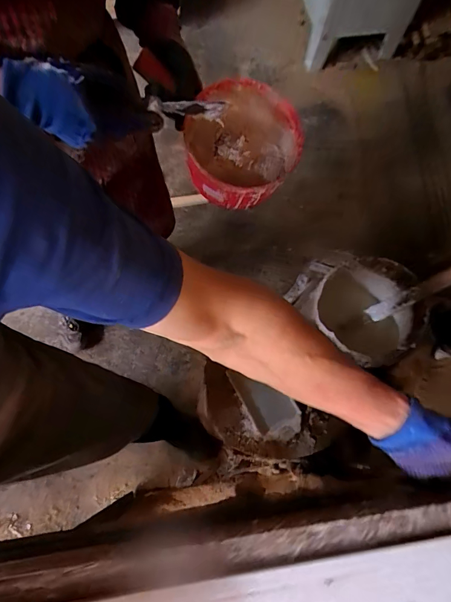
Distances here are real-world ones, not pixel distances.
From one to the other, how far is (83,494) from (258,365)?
41.78 inches

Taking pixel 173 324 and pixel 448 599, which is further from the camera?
pixel 448 599

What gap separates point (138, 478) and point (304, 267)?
3.172 feet

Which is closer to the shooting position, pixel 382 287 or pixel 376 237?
pixel 382 287

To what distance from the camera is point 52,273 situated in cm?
20.2

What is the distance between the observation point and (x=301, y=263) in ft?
4.821

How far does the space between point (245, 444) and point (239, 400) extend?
9.6cm

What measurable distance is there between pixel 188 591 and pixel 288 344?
26.3 centimetres

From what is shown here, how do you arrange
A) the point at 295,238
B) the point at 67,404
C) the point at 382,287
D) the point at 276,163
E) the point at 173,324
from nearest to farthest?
the point at 173,324
the point at 67,404
the point at 276,163
the point at 382,287
the point at 295,238

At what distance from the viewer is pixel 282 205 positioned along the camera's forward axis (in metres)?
1.539

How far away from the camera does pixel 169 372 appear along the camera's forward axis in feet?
4.190

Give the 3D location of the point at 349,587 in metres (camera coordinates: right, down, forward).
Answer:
(0.123, 0.286, 0.353)

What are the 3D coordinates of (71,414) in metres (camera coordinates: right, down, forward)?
(-0.247, 0.181, 0.559)

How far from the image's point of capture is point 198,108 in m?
0.506

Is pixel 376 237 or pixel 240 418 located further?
pixel 376 237

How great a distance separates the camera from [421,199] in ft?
4.502

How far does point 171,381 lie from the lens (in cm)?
127.1

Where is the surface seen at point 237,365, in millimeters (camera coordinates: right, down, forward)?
(12, 63, 348)

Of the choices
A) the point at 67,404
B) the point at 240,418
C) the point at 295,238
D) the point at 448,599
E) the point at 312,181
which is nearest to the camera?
the point at 448,599

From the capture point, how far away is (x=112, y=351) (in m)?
1.272

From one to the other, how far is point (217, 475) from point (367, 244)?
3.461ft

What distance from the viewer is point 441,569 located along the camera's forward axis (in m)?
0.365

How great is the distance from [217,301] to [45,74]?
0.333m
